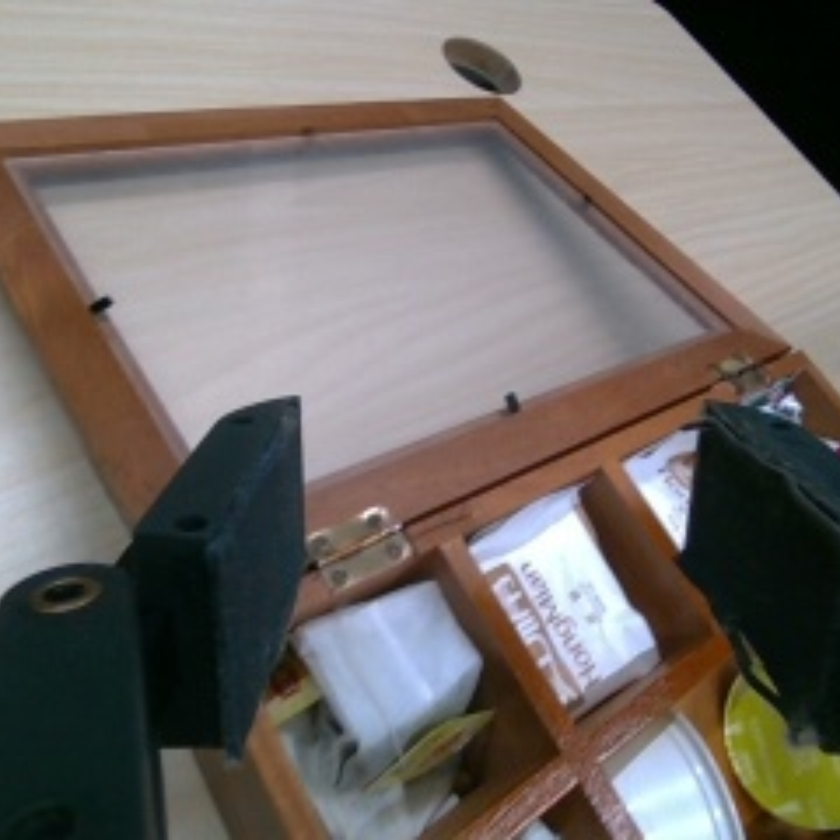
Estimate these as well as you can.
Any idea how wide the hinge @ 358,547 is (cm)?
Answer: Roughly 1.5 cm.
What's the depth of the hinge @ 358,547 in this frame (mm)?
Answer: Close to 184 mm.
